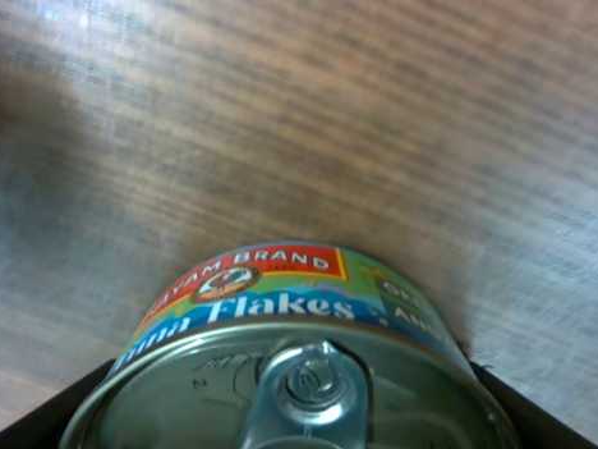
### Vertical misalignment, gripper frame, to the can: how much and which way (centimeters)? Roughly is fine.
up 3 centimetres

